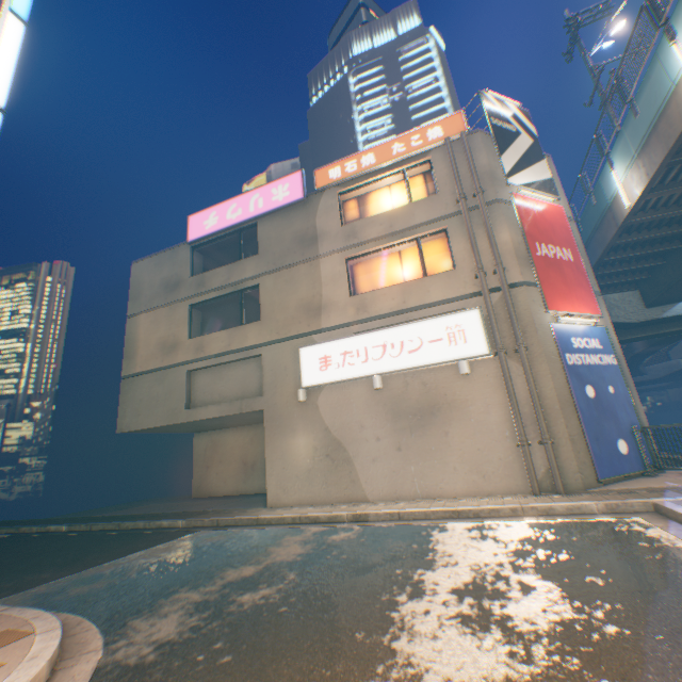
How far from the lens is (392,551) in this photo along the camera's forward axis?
19.6 feet

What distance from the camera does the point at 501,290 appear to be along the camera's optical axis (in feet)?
33.0

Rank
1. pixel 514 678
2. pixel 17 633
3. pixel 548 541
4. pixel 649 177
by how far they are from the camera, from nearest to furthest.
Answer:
pixel 514 678
pixel 17 633
pixel 548 541
pixel 649 177

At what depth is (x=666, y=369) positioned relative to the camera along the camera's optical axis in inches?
2041

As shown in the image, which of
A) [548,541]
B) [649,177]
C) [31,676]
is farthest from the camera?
[649,177]

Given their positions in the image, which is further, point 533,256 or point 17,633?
point 533,256

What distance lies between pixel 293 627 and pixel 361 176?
13697 millimetres

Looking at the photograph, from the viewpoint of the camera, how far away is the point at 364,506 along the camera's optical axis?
949cm

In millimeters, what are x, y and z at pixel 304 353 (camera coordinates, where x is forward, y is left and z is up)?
(12141, 1309, -436)

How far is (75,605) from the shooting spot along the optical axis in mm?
5047

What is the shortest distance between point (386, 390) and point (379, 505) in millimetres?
3350

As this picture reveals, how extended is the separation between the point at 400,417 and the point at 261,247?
9.05m

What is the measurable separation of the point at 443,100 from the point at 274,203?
4482cm

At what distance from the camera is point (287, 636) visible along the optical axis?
355 cm

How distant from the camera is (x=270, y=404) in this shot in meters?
12.4

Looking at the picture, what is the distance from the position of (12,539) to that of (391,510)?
43.6ft

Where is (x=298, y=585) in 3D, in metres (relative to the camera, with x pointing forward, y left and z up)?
(4.89, 0.60, -3.51)

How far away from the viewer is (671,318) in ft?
66.8

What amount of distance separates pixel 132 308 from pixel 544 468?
17943mm

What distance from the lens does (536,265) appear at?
420 inches

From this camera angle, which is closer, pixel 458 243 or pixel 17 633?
pixel 17 633

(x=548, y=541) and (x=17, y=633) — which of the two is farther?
(x=548, y=541)

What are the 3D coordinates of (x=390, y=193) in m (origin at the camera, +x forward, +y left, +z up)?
(13.40, -1.95, 5.80)
